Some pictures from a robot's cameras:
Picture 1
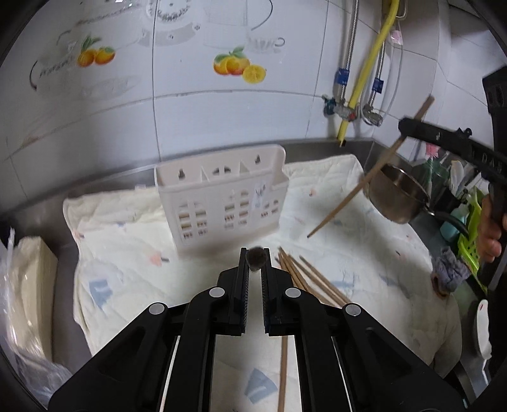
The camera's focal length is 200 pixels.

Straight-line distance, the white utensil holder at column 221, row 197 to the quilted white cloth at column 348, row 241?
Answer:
266 mm
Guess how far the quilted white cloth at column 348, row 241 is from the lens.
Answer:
354 mm
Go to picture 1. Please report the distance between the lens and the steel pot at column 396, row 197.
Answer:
372 mm
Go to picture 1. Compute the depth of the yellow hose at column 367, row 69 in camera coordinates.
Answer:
325 mm
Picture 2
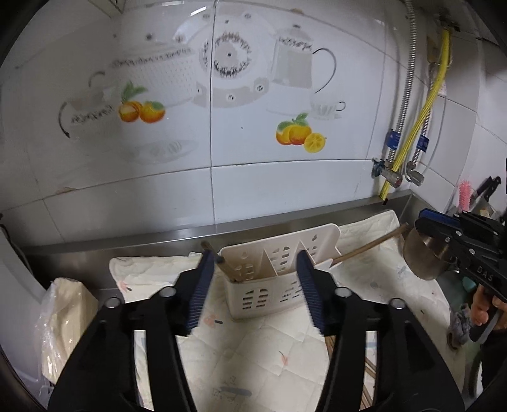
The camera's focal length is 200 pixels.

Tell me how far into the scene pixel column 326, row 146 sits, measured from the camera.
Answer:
325 mm
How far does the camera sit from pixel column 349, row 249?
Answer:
443 mm
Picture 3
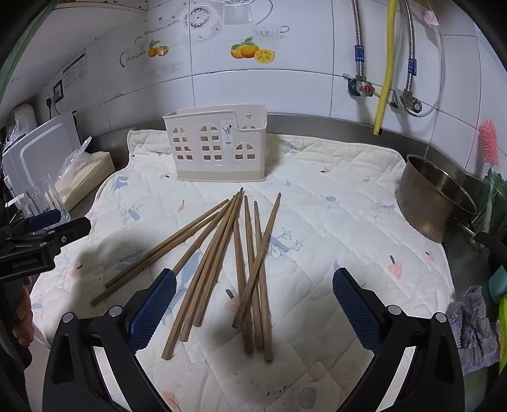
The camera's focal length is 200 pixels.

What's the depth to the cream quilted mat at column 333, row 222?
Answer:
282 mm
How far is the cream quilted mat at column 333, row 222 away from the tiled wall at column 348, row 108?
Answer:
295 mm
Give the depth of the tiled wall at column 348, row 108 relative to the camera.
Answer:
369 mm
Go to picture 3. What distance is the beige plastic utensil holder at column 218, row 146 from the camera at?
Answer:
333 mm
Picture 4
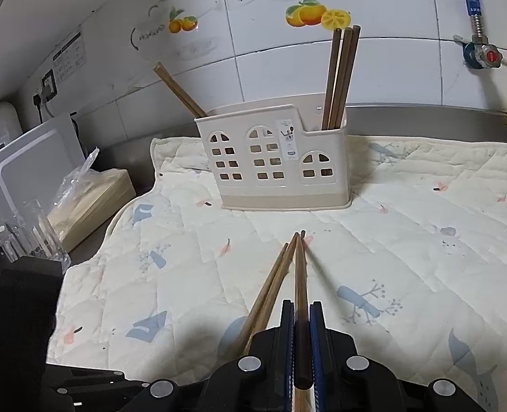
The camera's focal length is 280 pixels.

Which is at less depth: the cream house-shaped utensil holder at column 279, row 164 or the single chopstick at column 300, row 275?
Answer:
The single chopstick
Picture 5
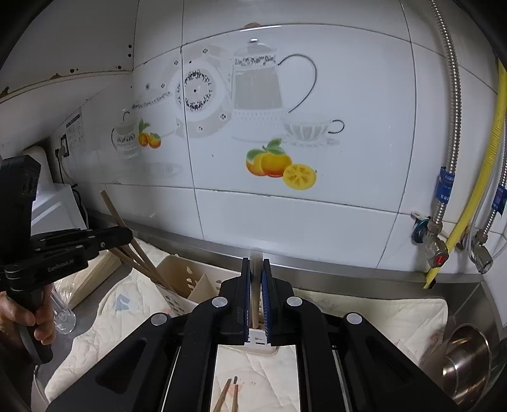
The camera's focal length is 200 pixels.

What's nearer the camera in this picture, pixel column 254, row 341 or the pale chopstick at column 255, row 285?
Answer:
The pale chopstick at column 255, row 285
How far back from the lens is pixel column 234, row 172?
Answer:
286 mm
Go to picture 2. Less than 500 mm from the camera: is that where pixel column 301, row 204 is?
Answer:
Yep
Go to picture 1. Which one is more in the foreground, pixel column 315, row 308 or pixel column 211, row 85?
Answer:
Pixel column 315, row 308
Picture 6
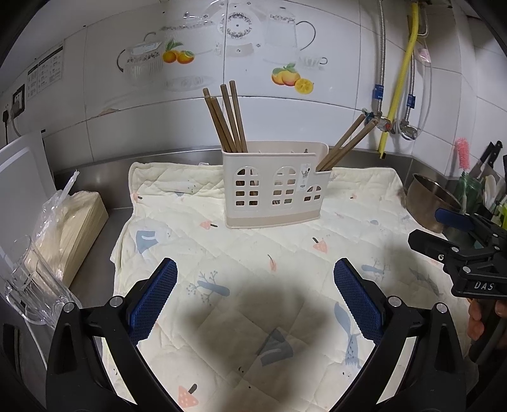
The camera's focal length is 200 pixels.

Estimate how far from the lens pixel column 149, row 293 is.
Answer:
74 mm
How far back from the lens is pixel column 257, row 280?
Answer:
259 mm
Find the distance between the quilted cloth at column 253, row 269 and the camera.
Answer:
274 mm
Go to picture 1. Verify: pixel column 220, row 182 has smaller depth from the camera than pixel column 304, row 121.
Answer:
Yep
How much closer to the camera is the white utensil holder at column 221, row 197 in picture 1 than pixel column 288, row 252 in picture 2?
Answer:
71 mm
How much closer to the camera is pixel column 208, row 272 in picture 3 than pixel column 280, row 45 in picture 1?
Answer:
52 mm
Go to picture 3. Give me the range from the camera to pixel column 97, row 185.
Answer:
429 mm
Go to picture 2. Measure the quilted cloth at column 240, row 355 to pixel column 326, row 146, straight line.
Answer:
387 mm
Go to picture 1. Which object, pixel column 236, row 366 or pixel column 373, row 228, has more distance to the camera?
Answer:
Pixel column 373, row 228
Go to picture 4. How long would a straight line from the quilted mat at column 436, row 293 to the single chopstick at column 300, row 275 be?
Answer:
126 mm
